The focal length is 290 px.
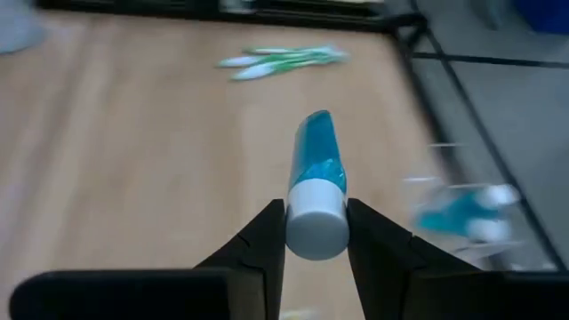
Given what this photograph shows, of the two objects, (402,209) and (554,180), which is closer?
(402,209)

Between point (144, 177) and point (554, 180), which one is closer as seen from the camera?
point (144, 177)

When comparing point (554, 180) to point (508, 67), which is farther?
point (508, 67)

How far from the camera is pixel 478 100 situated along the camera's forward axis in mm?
1881

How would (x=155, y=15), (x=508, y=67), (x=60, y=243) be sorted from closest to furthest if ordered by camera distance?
(x=60, y=243)
(x=155, y=15)
(x=508, y=67)

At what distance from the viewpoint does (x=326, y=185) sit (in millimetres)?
102

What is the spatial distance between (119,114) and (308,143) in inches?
13.99

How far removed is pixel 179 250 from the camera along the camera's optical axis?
31.4 cm

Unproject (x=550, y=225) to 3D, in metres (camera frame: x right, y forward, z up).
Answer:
(1.350, 1.434, -0.330)

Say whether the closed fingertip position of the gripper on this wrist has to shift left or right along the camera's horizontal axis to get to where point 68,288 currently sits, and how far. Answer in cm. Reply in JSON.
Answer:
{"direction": "left", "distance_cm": 3.7}

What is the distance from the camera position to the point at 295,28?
55.1cm

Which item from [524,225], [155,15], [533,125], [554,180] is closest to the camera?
[155,15]

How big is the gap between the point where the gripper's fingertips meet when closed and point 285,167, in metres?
0.28

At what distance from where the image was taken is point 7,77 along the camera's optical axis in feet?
1.29

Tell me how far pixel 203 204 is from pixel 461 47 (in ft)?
8.29

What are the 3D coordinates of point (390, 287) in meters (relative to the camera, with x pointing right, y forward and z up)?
(0.024, 0.065, -0.029)

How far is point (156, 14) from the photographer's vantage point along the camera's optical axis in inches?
19.87

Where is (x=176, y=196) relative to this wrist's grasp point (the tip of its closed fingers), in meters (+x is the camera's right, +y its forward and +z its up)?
(-0.143, 0.236, -0.024)

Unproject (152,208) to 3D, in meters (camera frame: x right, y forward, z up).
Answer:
(-0.156, 0.333, -0.056)

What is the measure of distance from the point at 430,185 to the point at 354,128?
0.14 metres

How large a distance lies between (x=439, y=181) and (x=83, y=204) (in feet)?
1.53

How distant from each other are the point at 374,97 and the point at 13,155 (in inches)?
20.12

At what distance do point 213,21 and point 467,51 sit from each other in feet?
7.63

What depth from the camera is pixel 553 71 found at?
2202mm

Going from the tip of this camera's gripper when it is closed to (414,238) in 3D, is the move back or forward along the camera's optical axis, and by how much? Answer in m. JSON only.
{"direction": "back", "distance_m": 0.038}

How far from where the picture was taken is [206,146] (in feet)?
1.27

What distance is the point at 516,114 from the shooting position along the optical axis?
6.116 feet
